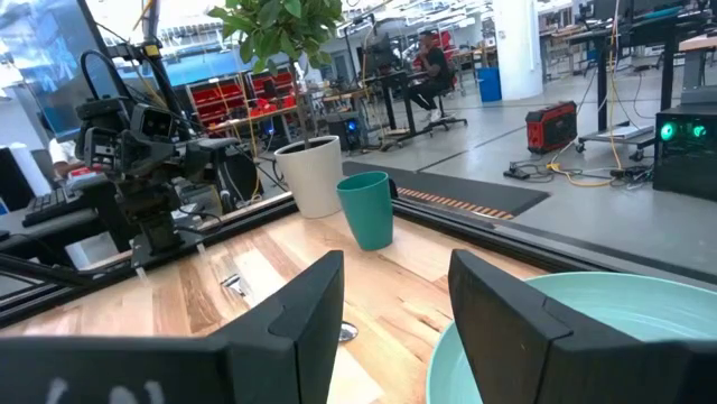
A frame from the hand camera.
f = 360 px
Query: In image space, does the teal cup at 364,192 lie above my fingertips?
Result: Yes.
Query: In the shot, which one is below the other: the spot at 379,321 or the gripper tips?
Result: The spot at 379,321.
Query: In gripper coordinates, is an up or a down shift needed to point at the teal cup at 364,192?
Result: Down.
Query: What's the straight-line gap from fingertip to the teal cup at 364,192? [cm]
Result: Around 39.7cm.
